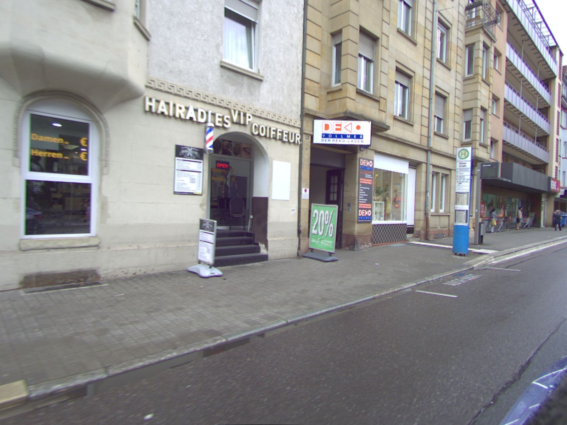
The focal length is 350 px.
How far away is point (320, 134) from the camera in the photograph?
1038 cm

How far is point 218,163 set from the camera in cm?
1166

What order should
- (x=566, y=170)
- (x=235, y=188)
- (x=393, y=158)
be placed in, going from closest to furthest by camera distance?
1. (x=235, y=188)
2. (x=393, y=158)
3. (x=566, y=170)

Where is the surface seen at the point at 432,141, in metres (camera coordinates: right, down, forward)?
(6.69, -3.07, 16.24)

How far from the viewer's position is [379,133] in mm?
12923

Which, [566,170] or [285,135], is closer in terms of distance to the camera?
[285,135]

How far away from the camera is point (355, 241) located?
1222 cm

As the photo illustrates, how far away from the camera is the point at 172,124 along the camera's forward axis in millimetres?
7129

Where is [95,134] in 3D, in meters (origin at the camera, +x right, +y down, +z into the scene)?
(-3.49, -1.40, 6.29)

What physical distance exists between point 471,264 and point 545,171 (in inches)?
967

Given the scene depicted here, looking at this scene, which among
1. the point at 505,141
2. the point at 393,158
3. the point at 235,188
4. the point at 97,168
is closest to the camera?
the point at 97,168

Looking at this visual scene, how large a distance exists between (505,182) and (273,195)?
73.3 ft

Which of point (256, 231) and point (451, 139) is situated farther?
point (451, 139)

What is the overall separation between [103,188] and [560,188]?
38820 mm

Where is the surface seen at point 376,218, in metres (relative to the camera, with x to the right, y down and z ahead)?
(3.69, 0.22, 14.32)

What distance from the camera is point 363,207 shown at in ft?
40.6

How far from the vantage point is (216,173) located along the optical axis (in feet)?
38.1

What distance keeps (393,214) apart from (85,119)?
12632 mm

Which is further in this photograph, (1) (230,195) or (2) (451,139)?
(2) (451,139)

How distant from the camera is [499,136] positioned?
2295 cm

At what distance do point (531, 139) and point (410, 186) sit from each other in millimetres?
19969

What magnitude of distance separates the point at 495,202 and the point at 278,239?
2324 cm

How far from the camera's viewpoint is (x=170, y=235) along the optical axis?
7225 millimetres
